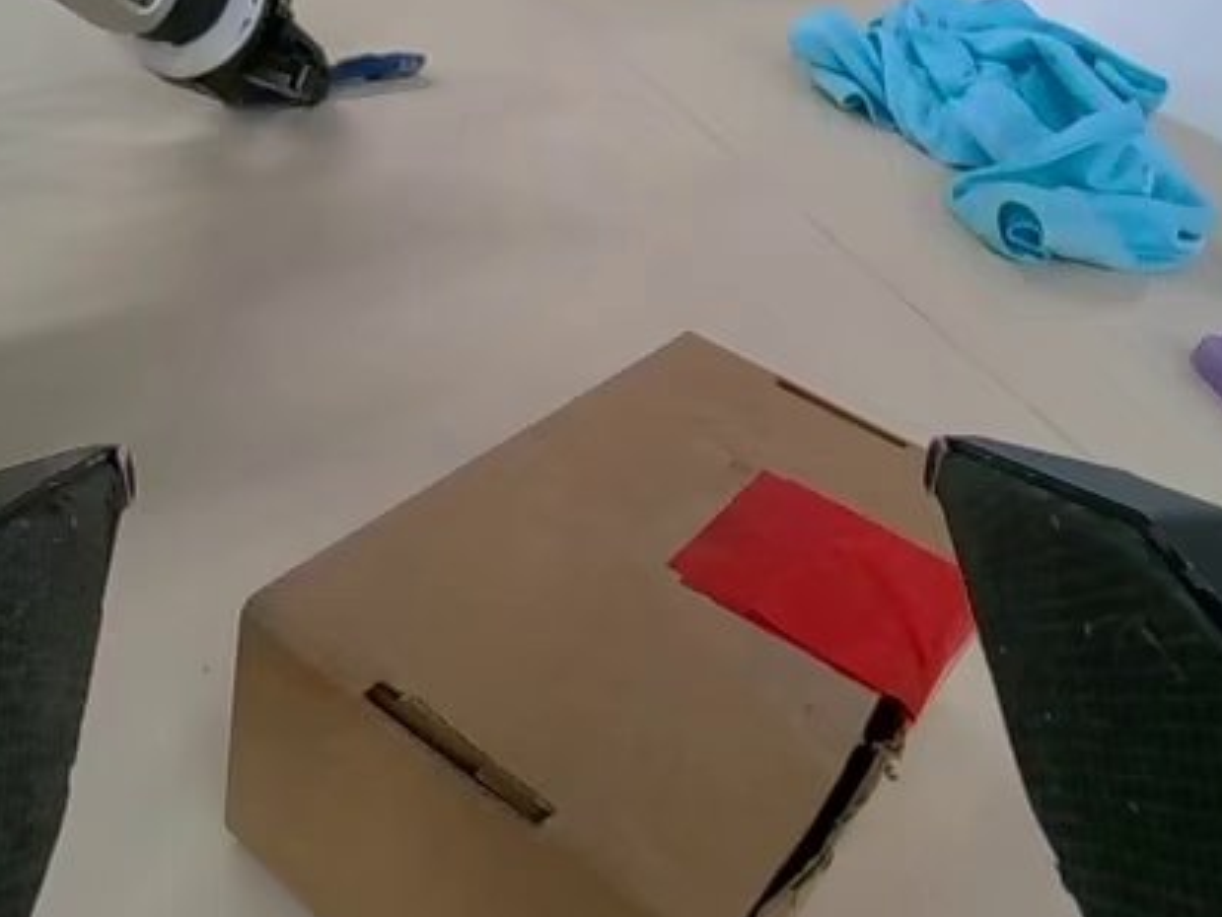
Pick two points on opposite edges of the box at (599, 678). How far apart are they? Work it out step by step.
True size ≈ 9.4 cm
Endpoints: (385, 519), (831, 851)
Size in the image = √((831 - 385)² + (851 - 519)²) = 556 px
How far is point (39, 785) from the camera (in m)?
0.081
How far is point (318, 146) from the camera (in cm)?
49.4
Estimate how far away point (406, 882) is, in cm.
18.6
